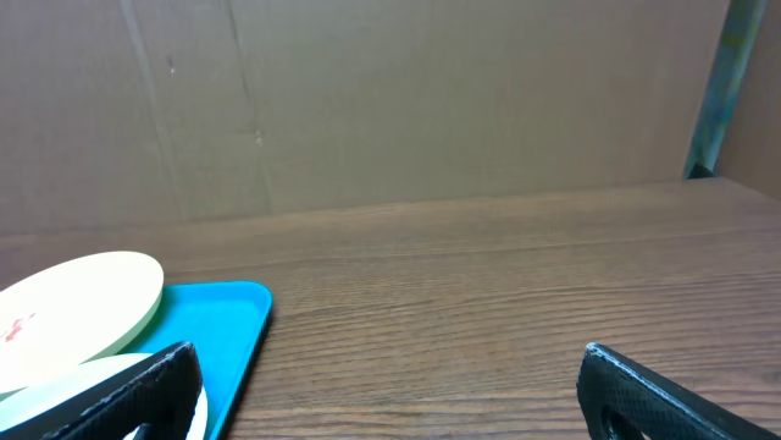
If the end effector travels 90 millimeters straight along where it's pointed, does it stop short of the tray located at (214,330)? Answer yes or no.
Yes.

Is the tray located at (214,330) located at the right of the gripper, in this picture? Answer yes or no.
No.

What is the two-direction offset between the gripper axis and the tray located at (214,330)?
Left by 170 millimeters, then down by 188 millimeters.

